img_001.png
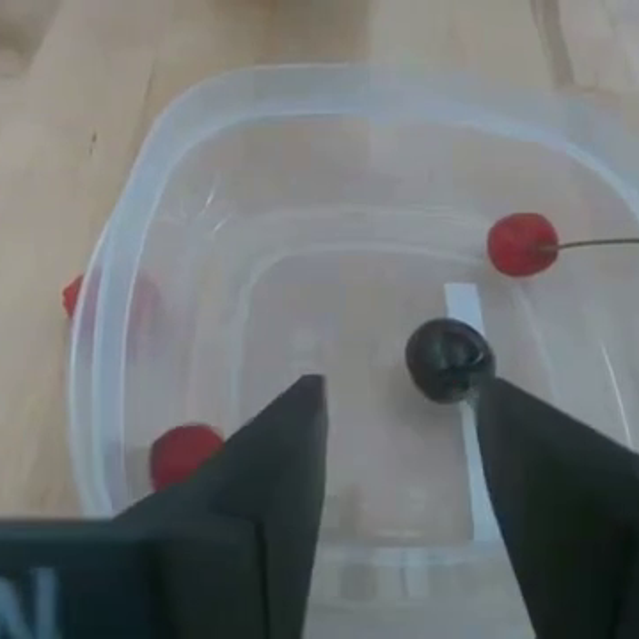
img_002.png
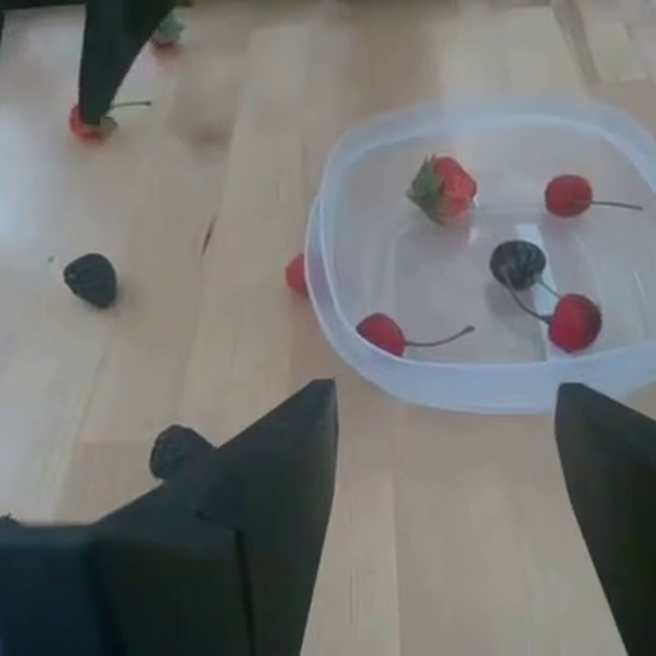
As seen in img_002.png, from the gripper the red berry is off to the right.
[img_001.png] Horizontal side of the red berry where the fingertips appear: left
